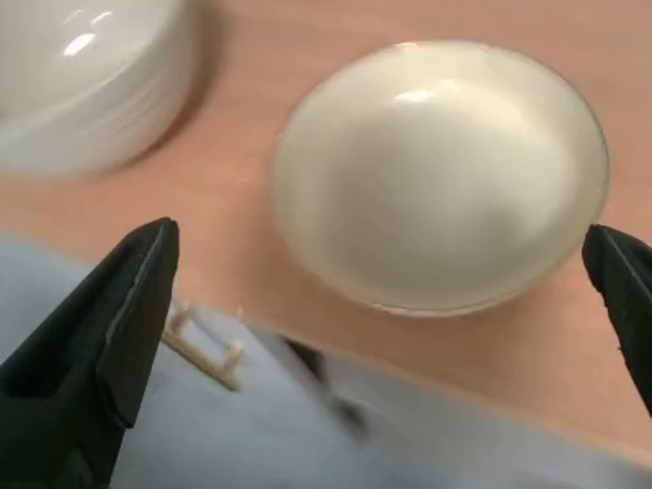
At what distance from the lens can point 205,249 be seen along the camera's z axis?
244 mm

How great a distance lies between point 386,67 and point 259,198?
0.284ft

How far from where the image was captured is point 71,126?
0.702ft

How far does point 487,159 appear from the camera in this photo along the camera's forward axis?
0.25 meters

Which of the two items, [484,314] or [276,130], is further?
[276,130]

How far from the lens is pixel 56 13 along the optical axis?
0.30 meters

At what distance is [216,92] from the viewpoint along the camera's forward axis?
303 mm

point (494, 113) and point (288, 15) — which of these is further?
point (288, 15)

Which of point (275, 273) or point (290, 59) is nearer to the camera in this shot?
point (275, 273)

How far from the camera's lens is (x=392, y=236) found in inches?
9.17

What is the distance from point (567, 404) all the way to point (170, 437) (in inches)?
37.77

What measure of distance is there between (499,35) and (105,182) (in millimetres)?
226

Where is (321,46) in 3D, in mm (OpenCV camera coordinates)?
(-3, -115, 312)

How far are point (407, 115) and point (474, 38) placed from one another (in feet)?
0.26

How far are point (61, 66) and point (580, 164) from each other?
0.29m

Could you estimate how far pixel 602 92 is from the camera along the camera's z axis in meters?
0.26

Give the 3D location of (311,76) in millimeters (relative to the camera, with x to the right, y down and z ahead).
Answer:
(-8, -93, 299)

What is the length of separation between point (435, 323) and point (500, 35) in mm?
180

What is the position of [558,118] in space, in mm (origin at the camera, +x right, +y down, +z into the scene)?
(100, -54, 228)

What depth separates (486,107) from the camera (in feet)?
0.81

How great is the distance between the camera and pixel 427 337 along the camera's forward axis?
0.21 m
